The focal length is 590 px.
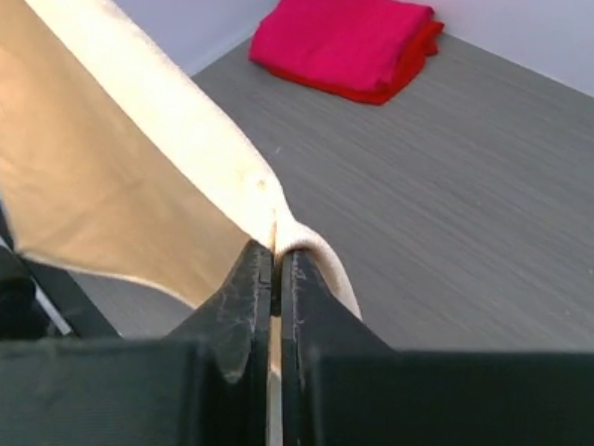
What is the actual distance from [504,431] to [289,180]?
78.3 centimetres

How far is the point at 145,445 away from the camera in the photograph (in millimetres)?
33

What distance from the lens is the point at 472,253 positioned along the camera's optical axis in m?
0.712

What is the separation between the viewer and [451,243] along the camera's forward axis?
0.723 meters

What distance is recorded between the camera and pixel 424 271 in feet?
2.314

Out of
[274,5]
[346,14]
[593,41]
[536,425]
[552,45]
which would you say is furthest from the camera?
[274,5]

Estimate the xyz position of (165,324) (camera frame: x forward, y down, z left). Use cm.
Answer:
(71.1, 12.0, 15.8)

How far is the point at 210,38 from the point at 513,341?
0.748 m

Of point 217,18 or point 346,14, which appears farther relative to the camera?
point 217,18

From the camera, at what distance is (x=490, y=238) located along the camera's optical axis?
28.31 inches

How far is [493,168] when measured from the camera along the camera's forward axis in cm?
77.9

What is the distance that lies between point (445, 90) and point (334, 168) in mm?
219

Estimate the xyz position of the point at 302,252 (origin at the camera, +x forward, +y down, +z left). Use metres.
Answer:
(0.134, 0.006, -0.001)

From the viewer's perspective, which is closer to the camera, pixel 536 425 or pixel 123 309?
pixel 536 425

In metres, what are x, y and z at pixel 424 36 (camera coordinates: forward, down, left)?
(0.922, -0.299, -0.204)

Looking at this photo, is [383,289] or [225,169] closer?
[225,169]

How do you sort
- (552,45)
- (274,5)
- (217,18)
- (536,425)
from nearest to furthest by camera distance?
1. (536,425)
2. (552,45)
3. (217,18)
4. (274,5)

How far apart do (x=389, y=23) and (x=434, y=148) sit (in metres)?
0.256

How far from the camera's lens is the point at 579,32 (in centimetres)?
78.7

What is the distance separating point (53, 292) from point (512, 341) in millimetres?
561

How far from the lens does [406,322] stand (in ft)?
2.206

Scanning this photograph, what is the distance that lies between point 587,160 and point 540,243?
0.149 meters

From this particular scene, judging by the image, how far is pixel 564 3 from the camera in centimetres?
77.4
